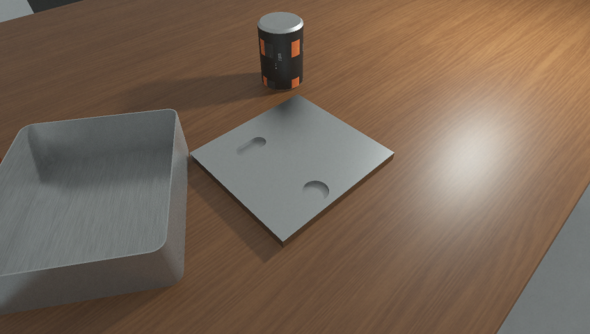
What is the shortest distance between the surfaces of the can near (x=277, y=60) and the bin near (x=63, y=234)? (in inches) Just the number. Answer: 7.4
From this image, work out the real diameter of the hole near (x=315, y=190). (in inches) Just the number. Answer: 1.3
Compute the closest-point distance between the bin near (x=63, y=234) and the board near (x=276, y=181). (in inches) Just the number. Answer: 0.2
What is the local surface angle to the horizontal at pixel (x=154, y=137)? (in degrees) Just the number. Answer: 90
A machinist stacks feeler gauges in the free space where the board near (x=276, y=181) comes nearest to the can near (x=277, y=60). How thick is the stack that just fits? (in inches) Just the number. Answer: 1.2
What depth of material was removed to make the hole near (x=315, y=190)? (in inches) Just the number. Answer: 0.2
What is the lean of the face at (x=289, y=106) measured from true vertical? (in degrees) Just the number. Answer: 90
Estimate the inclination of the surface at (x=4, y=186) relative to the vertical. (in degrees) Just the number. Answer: 0
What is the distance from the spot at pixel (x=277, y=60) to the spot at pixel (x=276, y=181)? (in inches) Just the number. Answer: 8.9
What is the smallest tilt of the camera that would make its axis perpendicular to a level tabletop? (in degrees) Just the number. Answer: 44
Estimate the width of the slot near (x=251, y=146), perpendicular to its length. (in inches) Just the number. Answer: 0.9
